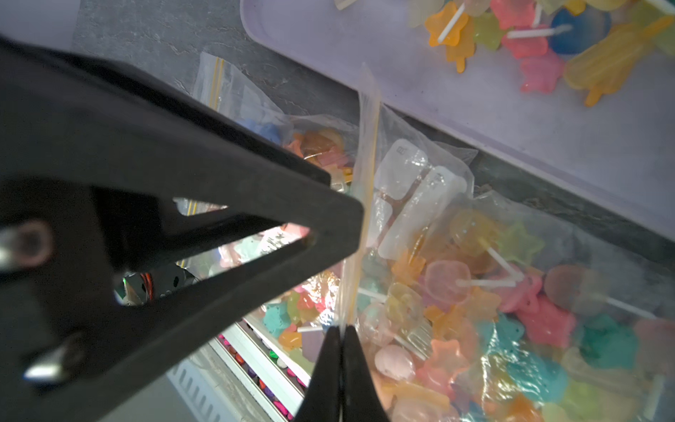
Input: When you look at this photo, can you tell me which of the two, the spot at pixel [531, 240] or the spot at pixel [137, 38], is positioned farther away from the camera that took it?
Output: The spot at pixel [137, 38].
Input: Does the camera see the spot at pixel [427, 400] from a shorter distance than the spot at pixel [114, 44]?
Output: Yes.
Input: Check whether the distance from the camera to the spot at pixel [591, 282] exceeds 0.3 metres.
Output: No.
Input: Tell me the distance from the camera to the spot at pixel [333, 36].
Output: Approximately 0.169 metres.
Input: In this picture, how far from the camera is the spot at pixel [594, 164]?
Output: Approximately 0.117 metres.
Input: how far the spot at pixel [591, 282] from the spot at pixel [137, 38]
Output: Approximately 0.429 metres.
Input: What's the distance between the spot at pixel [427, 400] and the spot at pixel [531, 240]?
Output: Approximately 0.096 metres.
